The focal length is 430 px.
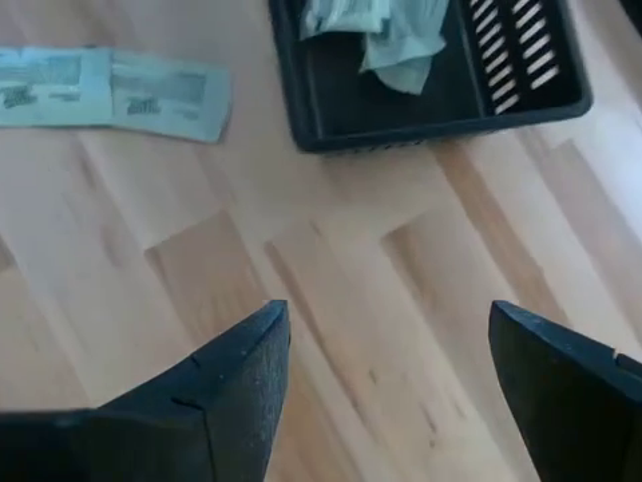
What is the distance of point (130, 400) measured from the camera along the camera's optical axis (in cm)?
6.3

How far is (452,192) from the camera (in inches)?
7.94

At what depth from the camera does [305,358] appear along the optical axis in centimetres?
18.6

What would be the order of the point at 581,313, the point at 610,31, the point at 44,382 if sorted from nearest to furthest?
the point at 44,382 → the point at 581,313 → the point at 610,31

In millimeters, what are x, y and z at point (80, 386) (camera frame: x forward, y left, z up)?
(179, 94, -57)

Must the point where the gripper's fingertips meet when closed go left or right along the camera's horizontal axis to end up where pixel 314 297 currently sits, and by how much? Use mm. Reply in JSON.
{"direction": "left", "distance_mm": 22}

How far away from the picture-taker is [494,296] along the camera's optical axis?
0.644 ft

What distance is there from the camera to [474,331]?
0.634 feet

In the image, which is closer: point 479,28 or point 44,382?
point 44,382

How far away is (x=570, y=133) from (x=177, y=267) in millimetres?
199

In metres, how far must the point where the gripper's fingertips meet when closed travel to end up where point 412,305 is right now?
0.088

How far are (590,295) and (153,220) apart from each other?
0.670 feet

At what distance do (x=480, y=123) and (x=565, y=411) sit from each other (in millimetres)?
107

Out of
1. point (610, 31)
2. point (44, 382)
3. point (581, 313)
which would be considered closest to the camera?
point (44, 382)

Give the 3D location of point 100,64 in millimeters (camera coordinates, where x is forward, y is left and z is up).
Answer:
(195, 95, 76)

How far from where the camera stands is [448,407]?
188 millimetres

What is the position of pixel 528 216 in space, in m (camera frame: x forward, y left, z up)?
(0.203, -0.101, 0.012)

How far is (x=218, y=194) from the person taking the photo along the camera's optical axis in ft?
0.635

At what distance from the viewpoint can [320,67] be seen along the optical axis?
0.202 metres

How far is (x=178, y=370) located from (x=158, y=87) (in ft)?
0.523

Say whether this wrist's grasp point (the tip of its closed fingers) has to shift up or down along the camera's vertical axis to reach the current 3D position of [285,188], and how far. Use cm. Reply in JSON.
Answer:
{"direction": "up", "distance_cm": 4.2}

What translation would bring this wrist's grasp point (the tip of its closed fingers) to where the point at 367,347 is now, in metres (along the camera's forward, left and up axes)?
(0.081, -0.001, -0.028)

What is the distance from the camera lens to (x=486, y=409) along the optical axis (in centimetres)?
18.9

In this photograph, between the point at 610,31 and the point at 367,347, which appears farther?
the point at 610,31

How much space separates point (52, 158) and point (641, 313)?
0.279m

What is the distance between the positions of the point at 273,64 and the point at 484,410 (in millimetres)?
185

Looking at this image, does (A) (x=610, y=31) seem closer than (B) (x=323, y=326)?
No
